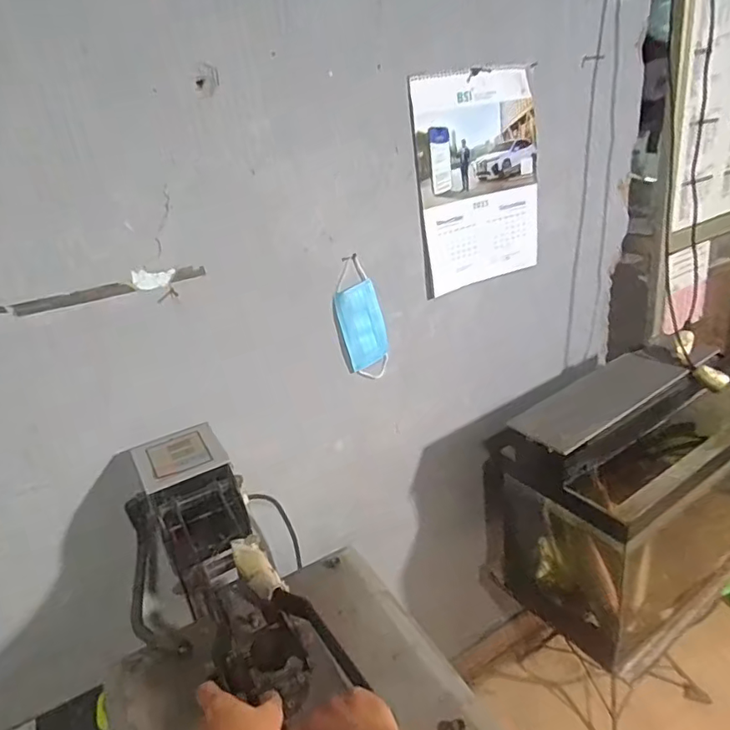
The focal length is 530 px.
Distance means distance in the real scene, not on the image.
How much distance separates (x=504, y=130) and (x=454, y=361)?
1.686ft

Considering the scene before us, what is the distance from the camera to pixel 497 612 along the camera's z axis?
1.819 m

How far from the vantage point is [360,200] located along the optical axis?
1.008 m

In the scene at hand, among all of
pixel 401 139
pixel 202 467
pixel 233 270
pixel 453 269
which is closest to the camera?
pixel 202 467

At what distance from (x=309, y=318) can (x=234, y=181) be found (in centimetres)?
27.5

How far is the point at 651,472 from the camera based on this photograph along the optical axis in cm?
137.8

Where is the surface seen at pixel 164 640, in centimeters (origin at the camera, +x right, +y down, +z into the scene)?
(-27.1, 37.3, 71.9)

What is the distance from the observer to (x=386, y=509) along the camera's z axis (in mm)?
1233

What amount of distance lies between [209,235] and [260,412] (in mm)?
323

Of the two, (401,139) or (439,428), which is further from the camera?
(439,428)

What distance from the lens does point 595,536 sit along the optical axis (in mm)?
1061

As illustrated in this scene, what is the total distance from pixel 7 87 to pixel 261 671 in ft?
2.608

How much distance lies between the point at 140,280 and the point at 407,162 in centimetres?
54.4

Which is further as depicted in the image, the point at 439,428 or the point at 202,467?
the point at 439,428

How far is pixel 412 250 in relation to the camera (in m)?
1.101

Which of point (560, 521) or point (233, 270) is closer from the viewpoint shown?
point (233, 270)

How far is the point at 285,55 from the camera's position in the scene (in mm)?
859

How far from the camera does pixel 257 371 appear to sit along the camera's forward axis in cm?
96.6

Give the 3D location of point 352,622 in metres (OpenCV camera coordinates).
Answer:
(-0.018, 0.350, 0.722)

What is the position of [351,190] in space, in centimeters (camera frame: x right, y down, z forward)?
(-2.6, -32.6, 99.3)

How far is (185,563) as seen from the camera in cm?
80.5

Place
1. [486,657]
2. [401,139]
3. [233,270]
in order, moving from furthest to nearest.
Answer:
1. [486,657]
2. [401,139]
3. [233,270]

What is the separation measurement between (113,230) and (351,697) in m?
0.705
